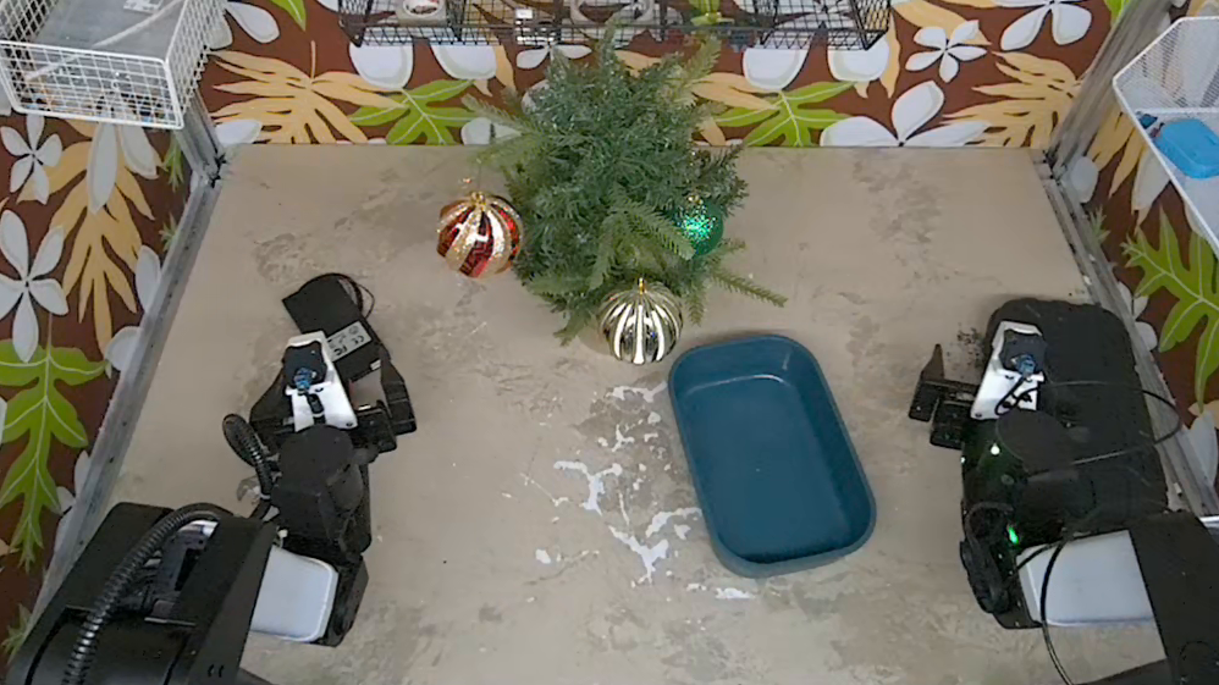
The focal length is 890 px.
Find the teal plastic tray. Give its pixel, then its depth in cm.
(775, 465), 94.7 cm
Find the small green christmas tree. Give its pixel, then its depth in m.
(622, 187), 0.831 m
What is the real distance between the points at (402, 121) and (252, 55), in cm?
21.0
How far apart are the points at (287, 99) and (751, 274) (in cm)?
65.6
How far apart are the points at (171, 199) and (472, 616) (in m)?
0.694
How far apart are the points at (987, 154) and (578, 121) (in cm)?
72.7
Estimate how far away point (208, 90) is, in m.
1.185
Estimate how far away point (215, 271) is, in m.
1.131
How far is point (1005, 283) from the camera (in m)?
1.111
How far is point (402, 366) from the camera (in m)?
1.026
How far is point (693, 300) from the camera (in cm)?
86.3
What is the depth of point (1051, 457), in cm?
69.4
